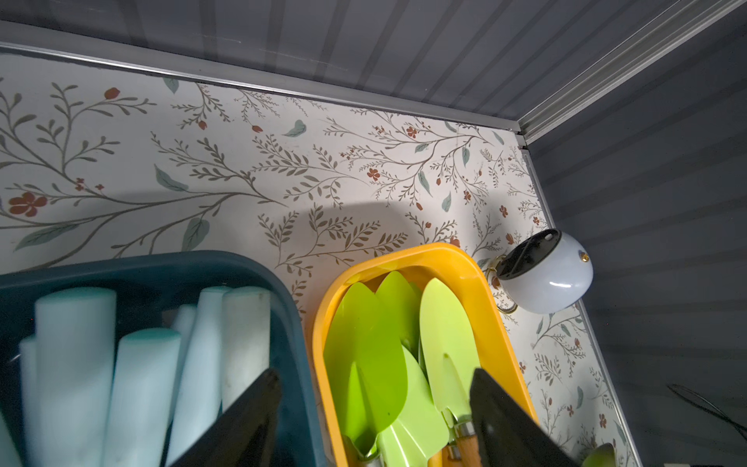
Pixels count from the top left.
The left-right offset of the dark teal storage box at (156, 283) with respect to the end effector is 12.4 centimeters left.
Depth-wise, along the approach, the dark teal storage box lies in front of the fingers by 6.0 centimeters.
